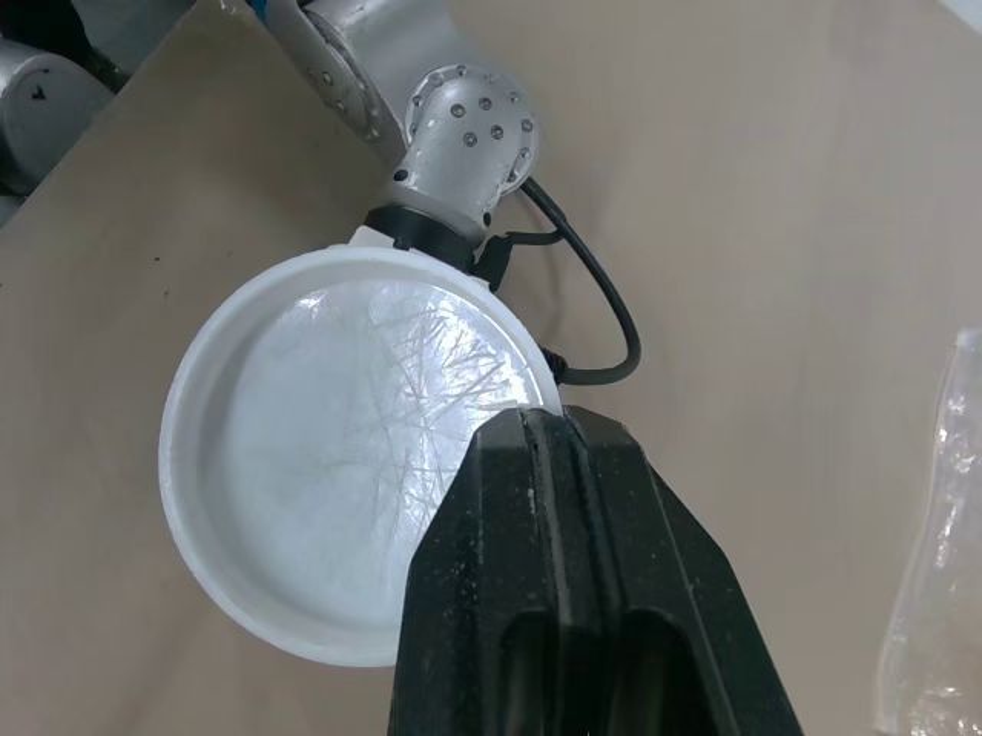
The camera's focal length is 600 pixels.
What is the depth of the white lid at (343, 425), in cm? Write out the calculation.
Physical size ≈ 6.5 cm
Edge pixels: (222, 608), (449, 267)
Apparent size = sqrt((449 - 222)^2 + (608 - 267)^2) = 410 px
Distance from the camera = focal length * physical size / apparent size = 600 * 6.5 / 410 = 9.5 cm
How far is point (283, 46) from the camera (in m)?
0.262
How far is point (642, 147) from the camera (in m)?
0.353
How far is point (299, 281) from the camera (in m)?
0.100
